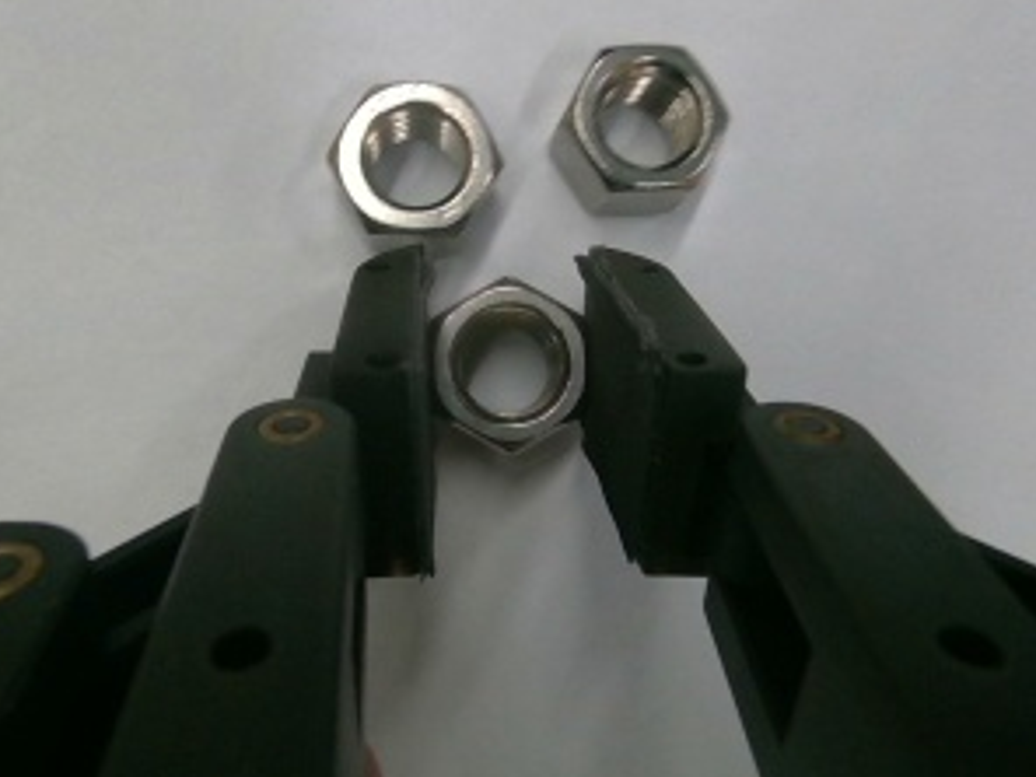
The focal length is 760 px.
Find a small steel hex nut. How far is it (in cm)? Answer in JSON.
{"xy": [505, 306], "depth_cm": 9.6}
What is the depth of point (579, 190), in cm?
11.1
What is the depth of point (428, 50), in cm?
11.3
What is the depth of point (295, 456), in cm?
7.2
